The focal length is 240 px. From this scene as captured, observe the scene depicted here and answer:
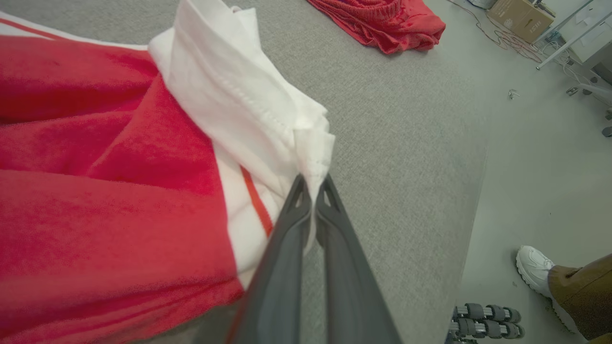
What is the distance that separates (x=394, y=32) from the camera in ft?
0.795

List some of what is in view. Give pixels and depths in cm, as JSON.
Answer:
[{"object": "cardboard box", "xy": [520, 16], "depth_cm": 154.4}, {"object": "white shoe", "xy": [535, 268], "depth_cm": 50.0}]

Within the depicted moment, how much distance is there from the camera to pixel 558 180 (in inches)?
32.34

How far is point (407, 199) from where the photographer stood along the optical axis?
0.521ft

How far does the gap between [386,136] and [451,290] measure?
0.111 meters

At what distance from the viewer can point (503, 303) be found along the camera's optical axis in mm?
464

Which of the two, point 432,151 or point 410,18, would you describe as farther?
point 410,18

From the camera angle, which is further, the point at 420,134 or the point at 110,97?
the point at 420,134

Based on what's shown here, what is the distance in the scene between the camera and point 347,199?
5.68 inches

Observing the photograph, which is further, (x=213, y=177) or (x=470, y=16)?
(x=470, y=16)

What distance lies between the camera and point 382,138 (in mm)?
180

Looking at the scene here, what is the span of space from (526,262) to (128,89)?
764mm

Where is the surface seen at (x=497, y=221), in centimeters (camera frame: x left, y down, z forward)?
(-50.0, 15.2, 59.3)

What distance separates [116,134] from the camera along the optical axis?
10.5cm

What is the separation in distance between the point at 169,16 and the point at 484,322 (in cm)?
44.1

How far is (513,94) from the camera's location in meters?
1.104

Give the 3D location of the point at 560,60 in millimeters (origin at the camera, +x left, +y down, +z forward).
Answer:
(-2005, -813, 1710)

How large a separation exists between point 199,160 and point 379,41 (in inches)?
8.68
